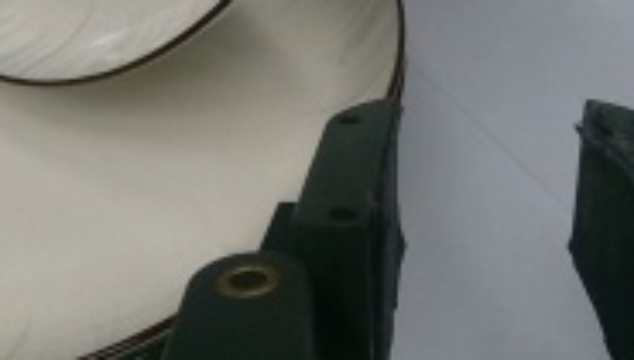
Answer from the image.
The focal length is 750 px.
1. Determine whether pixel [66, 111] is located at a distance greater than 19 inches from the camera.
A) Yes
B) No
B) No
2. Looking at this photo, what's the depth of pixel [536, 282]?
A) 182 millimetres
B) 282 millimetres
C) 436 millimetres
A) 182 millimetres
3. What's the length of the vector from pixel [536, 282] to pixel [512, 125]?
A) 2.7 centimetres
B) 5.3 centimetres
B) 5.3 centimetres
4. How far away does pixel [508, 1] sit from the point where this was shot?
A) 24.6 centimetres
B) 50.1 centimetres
A) 24.6 centimetres
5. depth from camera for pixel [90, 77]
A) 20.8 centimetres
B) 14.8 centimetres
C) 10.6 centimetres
A) 20.8 centimetres
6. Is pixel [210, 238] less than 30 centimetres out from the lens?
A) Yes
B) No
A) Yes
